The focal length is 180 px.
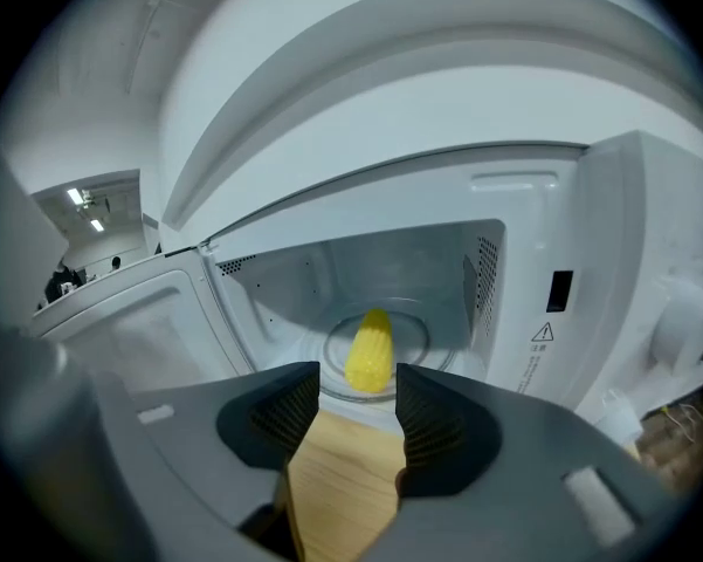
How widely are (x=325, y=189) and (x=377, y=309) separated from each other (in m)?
0.225

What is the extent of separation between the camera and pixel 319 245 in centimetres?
40.2

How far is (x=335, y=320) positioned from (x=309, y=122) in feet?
1.970

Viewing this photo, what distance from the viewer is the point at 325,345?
30.1cm

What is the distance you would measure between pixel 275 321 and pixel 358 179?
0.937ft

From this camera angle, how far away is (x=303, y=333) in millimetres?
339

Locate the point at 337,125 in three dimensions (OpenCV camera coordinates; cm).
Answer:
(-4.4, -44.6, 41.1)

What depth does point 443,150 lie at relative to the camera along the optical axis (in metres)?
0.061

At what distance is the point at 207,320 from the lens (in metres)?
0.196

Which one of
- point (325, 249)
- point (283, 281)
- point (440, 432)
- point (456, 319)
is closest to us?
point (440, 432)

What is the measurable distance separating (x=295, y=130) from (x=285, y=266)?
50.4cm

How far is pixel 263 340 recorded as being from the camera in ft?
0.871

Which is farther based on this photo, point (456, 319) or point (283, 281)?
point (283, 281)

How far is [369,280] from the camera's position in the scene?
41.3 cm

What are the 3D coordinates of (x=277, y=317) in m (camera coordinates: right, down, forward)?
(-0.134, 0.067, 0.306)

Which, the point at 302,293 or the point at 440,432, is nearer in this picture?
the point at 440,432

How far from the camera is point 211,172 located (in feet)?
2.602

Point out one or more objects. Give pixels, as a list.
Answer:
- door (125, 320)
- glass turntable (422, 335)
- open microwave (548, 208)
